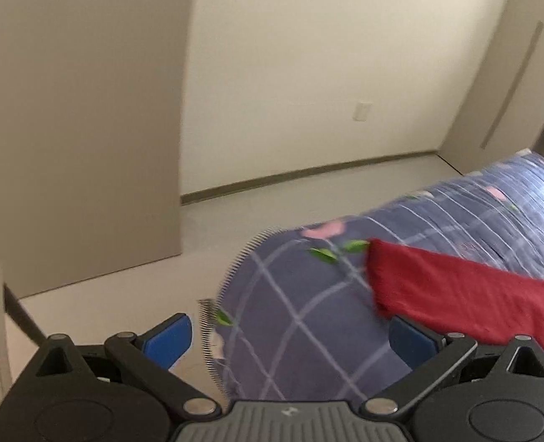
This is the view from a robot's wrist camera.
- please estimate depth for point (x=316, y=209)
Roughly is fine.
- 1168 mm or so.
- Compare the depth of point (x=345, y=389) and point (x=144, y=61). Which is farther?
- Point (x=144, y=61) is the more distant one.
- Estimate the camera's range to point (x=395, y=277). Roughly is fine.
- I'd estimate 256 mm.
